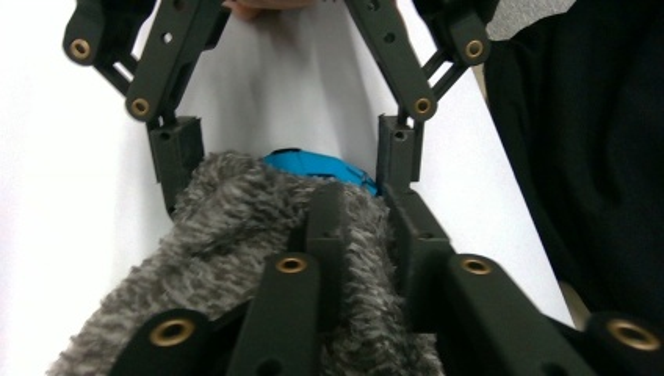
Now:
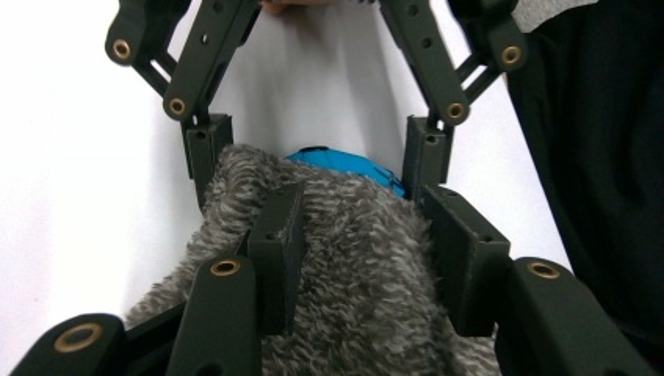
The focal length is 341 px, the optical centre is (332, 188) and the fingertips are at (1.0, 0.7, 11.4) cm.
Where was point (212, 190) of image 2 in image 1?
[187, 194]
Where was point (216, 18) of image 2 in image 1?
[177, 15]
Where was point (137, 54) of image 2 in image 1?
[96, 53]
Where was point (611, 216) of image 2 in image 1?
[591, 215]
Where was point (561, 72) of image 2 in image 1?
[536, 77]
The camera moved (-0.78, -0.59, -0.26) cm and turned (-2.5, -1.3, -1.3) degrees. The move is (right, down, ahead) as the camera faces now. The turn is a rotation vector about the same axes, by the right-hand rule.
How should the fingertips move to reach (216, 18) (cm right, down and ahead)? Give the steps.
Match in image 1: (177, 15)
Lens distortion: small
Without the rotation = (177, 15) rotated by (2.5, 1.3, 1.3) degrees = (187, -6)
Parallax in x = 187 - 216 = -29 px
Pixels from centre = 187 - 332 = -145 px
Depth = (focal length · move right - pixels from centre · move ahead) / parallax = (341 · (-0.78) - (-145) · (-0.26)) / (-29) = (-265.98 - 37.7) / (-29) = -303.68 / (-29) = 10.5 cm
Right of the camera = (x - centre x) · depth / focal length = (216 - 332) · 10.5 / 341 = -3.6 cm
Down from the camera = (y - centre y) · depth / focal length = (18 - 188) · 10.5 / 341 = -5.2 cm
From the fingertips = (right, down, depth) - fingertips = (-3.6, -5.2, 10.5) - (1.0, 0.7, 11.4) = (-4.6, -5.9, -0.9) cm
Would the fingertips close on that exact spot? no
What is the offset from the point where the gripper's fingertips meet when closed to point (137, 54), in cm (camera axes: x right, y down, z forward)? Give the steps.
Match in image 1: (96, 53)
Lens distortion: small
Without the rotation = (96, 53) rotated by (2.5, 1.3, 1.3) degrees = (106, 32)
Parallax in x = 106 - 137 = -31 px
Pixels from centre = 106 - 332 = -226 px
Depth = (focal length · move right - pixels from centre · move ahead) / parallax = (341 · (-0.78) - (-226) · (-0.26)) / (-31) = (-265.98 - 58.76) / (-31) = -324.74 / (-31) = 10.5 cm
Right of the camera = (x - centre x) · depth / focal length = (137 - 332) · 10.5 / 341 = -6.0 cm
Down from the camera = (y - centre y) · depth / focal length = (54 - 188) · 10.5 / 341 = -4.1 cm
From the fingertips = (right, down, depth) - fingertips = (-6.0, -4.1, 10.5) - (1.0, 0.7, 11.4) = (-7.0, -4.8, -0.9) cm
Would the fingertips close on that exact spot? no
